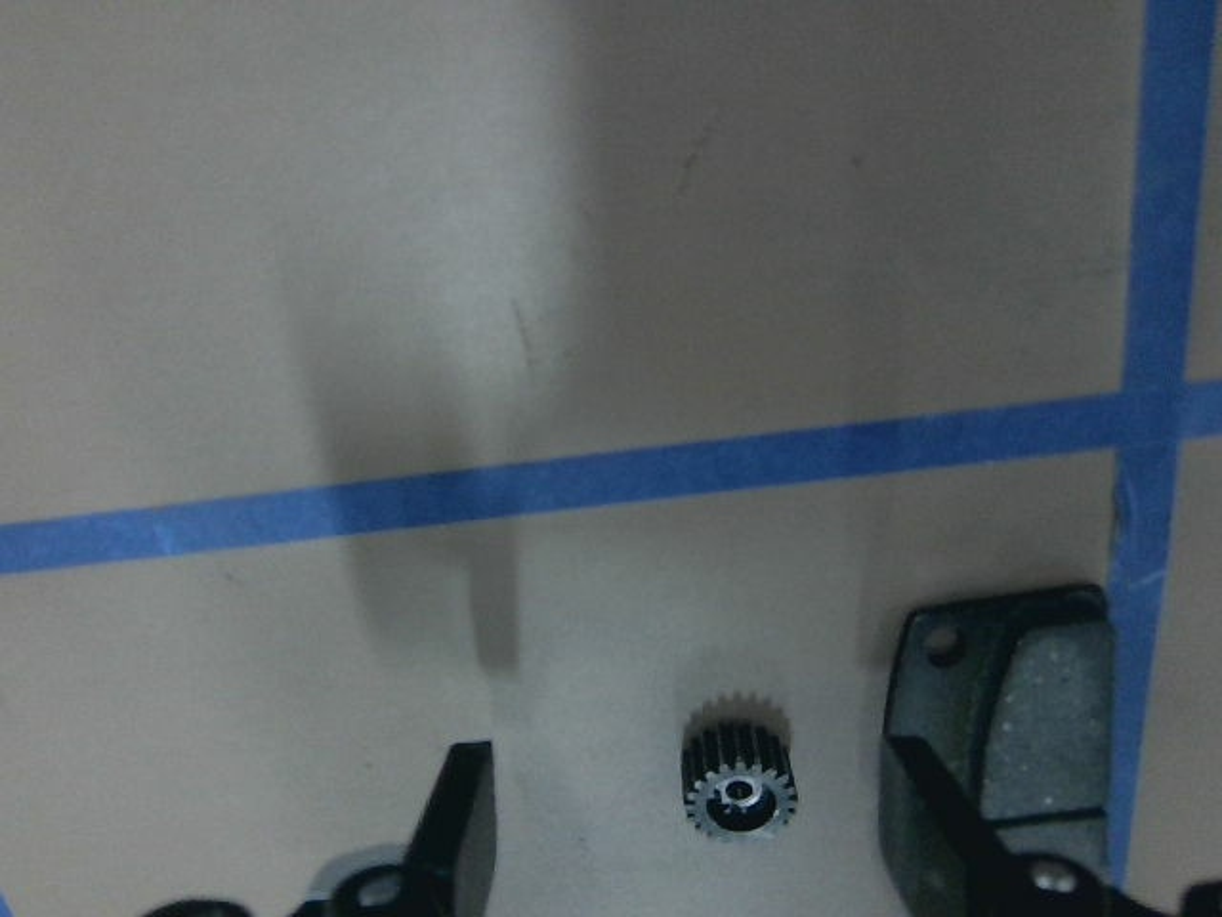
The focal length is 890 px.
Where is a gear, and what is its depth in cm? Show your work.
Position in the image: (739, 793)
Edge pixels: (736, 720), (742, 834)
Apparent size = sqrt((742 - 736)^2 + (834 - 720)^2) = 114 px
Actual size: about 2.2 cm
Depth = focal length * actual size / apparent size = 890 * 2.2 / 114 = 17.2 cm
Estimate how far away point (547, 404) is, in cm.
14.8
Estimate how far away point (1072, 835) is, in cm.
17.1
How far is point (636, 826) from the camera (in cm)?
18.4
